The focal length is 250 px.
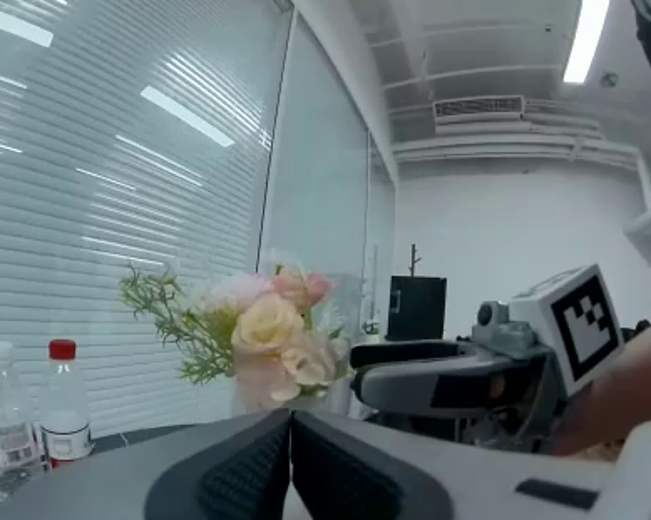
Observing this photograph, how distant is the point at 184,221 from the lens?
0.561 m

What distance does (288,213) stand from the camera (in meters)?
0.957

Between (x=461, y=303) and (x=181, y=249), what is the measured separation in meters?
2.740

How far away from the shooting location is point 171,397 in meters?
0.494

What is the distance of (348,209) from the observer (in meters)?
1.549

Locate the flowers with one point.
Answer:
[263, 333]

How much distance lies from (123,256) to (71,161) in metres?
0.216

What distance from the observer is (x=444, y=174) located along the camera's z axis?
2.970 meters

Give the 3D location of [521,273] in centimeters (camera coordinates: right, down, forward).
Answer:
(209.0, 9.7, 241.0)

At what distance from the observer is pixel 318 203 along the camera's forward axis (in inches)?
46.84

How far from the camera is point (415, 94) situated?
2668 millimetres

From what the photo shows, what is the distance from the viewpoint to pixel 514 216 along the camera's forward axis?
2.568 metres

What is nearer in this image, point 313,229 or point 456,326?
point 313,229

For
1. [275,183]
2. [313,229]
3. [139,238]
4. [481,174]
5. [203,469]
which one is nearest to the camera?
[203,469]

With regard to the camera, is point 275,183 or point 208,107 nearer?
point 208,107

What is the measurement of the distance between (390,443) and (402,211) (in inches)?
123.94

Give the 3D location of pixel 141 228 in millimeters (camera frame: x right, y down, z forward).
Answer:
(-392, -78, 459)

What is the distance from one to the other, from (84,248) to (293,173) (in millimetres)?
788
